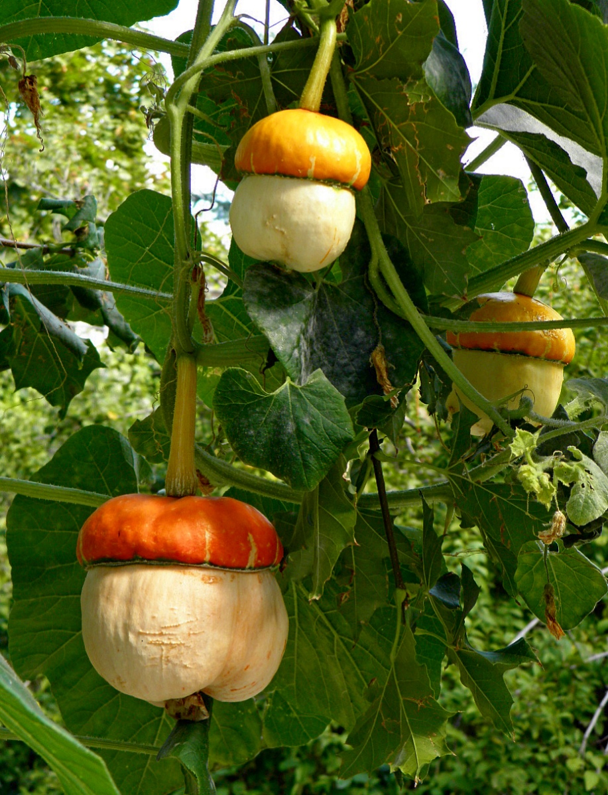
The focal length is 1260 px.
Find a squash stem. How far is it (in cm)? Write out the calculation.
Pixel: (183, 432)
Endpoints: (180, 495), (187, 354)
Apparent size = sqrt((187 - 180)^2 + (495 - 354)^2) = 141 px
True size: about 8.9 cm
Depth = focal length * true size / apparent size = 1260 * 8.9 / 141 = 79.5 cm
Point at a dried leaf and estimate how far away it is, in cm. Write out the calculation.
Pixel: (32, 101)
Endpoints: (26, 75), (44, 150)
Apparent size = sqrt((44 - 26)^2 + (150 - 75)^2) = 77 px
True size: about 5.7 cm
Depth = focal length * true size / apparent size = 1260 * 5.7 / 77 = 93.3 cm
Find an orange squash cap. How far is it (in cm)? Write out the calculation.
Pixel: (178, 533)
Endpoints: (81, 529), (278, 537)
Apparent size = sqrt((278 - 81)^2 + (537 - 529)^2) = 197 px
True size: about 11.6 cm
Depth = focal length * true size / apparent size = 1260 * 11.6 / 197 = 74.2 cm
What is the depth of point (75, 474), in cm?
113.3
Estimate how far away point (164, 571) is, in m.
0.72
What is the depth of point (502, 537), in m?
0.89
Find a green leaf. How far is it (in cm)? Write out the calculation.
Pixel: (334, 324)
Endpoints: (244, 284), (416, 358)
Apparent size = sqrt((416 - 244)^2 + (358 - 284)^2) = 187 px
True size: about 11.6 cm
Depth = focal length * true size / apparent size = 1260 * 11.6 / 187 = 78.2 cm
